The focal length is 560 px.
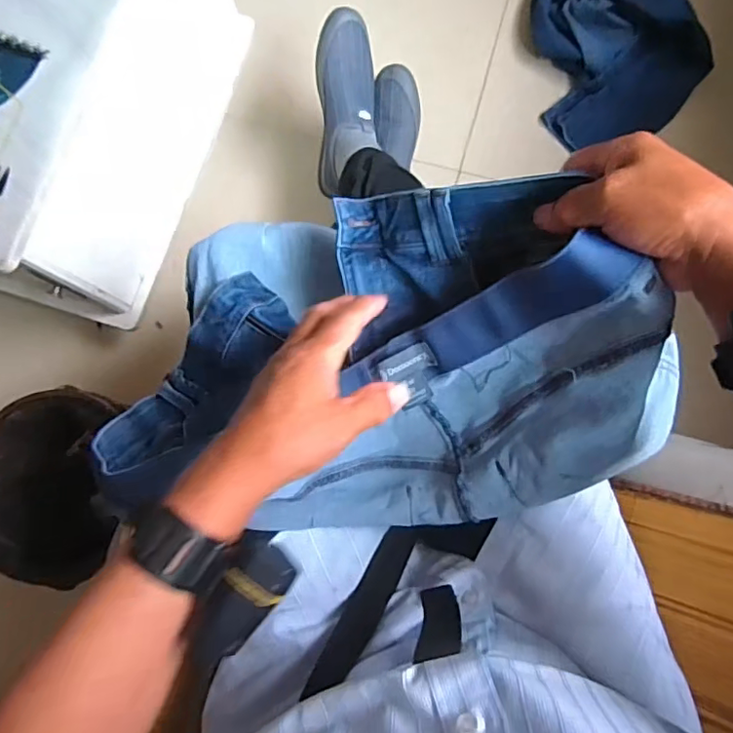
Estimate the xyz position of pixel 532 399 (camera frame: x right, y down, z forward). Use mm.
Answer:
(132, 26, 440)

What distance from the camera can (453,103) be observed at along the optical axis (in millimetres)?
1083

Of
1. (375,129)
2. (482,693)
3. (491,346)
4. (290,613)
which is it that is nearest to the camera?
(482,693)

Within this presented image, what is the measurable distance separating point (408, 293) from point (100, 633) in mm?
324

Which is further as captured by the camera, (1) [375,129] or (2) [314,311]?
(1) [375,129]

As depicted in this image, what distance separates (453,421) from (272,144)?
0.804 metres

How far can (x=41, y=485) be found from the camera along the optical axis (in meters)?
0.800

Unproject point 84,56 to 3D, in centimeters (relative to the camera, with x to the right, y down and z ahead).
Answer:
(-34.3, -37.8, 69.6)

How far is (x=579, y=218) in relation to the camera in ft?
1.175

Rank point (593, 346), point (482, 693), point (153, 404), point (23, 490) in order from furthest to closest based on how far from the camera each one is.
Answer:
point (23, 490)
point (153, 404)
point (593, 346)
point (482, 693)

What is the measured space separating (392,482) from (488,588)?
120 mm

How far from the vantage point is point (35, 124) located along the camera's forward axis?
0.677 meters

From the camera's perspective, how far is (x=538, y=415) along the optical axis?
1.427ft

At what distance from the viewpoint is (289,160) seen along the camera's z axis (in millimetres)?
1097

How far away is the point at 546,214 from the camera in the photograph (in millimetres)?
386

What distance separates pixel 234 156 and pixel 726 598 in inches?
38.84

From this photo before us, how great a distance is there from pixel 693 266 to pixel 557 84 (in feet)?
2.974

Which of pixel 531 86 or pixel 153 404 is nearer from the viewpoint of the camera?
pixel 153 404

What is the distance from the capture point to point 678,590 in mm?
535

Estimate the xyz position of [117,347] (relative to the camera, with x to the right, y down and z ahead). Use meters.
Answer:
(-0.454, -0.035, 1.037)

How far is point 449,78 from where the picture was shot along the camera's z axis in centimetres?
109.8

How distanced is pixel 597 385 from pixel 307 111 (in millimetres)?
914

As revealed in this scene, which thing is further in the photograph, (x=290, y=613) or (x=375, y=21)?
(x=375, y=21)
